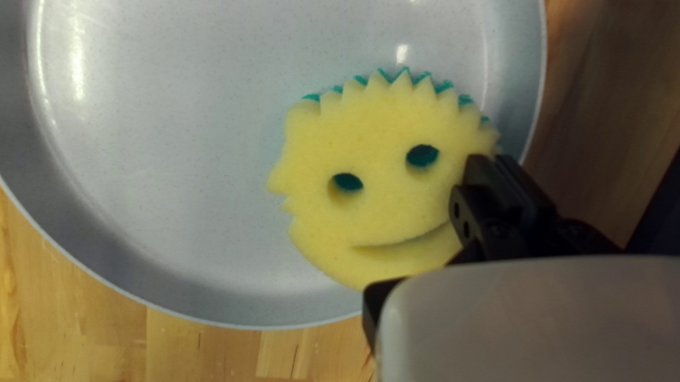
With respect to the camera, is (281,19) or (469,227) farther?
(281,19)

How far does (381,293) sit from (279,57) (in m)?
0.12

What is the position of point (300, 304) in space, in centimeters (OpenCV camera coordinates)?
(-2.1, 6.8, 22.1)

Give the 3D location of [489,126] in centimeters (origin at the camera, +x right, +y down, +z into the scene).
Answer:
(6.2, -2.6, 15.2)

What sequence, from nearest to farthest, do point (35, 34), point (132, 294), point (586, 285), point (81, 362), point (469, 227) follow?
point (586, 285)
point (469, 227)
point (35, 34)
point (132, 294)
point (81, 362)

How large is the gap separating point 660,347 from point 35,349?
11.94 inches

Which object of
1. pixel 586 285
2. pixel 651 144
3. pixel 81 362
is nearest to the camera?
pixel 586 285

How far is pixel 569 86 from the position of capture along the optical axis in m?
0.20

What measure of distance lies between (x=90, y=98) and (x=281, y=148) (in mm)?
92

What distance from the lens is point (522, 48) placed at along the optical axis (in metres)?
0.17

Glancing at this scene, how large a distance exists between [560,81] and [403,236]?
0.12 meters

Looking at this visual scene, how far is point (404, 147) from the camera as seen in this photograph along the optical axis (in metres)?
0.15

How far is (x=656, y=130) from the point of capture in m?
0.21

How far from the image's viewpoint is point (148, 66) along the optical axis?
17.4 centimetres

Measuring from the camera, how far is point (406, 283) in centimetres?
7.7

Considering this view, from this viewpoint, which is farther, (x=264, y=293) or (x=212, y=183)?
(x=264, y=293)

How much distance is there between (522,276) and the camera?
7.6 centimetres

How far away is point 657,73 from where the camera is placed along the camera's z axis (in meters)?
0.20

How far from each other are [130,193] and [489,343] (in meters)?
0.19

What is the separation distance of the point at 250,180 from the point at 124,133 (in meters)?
0.06

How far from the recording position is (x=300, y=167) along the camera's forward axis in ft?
0.52

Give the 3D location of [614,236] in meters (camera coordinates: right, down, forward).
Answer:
(0.177, 0.030, 0.240)

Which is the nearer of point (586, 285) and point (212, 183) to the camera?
point (586, 285)
